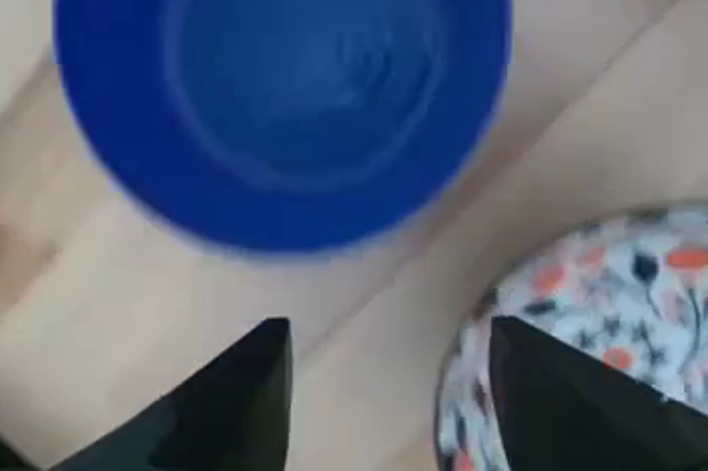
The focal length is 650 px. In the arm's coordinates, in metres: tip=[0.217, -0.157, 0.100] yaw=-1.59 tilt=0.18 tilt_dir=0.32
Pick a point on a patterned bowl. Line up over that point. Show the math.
Patterned bowl: at (698, 291)
Going straight down, the gripper lands at: (388, 235)
Offset right in the image ≈ 0.068 m
Offset up in the image ≈ 0.001 m
Image right, in the arm's axes = (cos(yaw), sin(yaw)) = (cos(-1.59), sin(-1.59)) = (-0.019, -1.000)
Image up, in the arm's axes = (-sin(yaw), cos(yaw)) = (1.000, -0.019)
Move = offset right × image right + offset up × image up = 0.068 × (-0.019, -1.000) + 0.001 × (1.000, -0.019) = (0.000, -0.068) m
New position = tip + move = (0.217, -0.157) + (0.000, -0.068) = (0.217, -0.225) m
Length of the move = √(0.000² + (-0.068)²) = 0.068 m
Lined up before moving (within 0.02 m)? 0.068 ≥ 0.02, so no
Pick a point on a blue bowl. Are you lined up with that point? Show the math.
Blue bowl: at (283, 1)
Going straight down, the gripper lands at: (388, 235)
Offset right in the image ≈ -0.034 m
Offset up in the image ≈ 0.076 m
Image right, in the arm's axes = (cos(yaw), sin(yaw)) = (cos(-1.59), sin(-1.59)) = (-0.019, -1.000)
Image up, in the arm's axes = (-sin(yaw), cos(yaw)) = (1.000, -0.019)
Move = offset right × image right + offset up × image up = -0.034 × (-0.019, -1.000) + 0.076 × (1.000, -0.019) = (0.077, 0.033) m
New position = tip + move = (0.217, -0.157) + (0.077, 0.033) = (0.294, -0.124) m
Length of the move = √(0.077² + 0.033²) = 0.084 m
Lined up (within 0.02 m)? 0.084 ≥ 0.02, so no
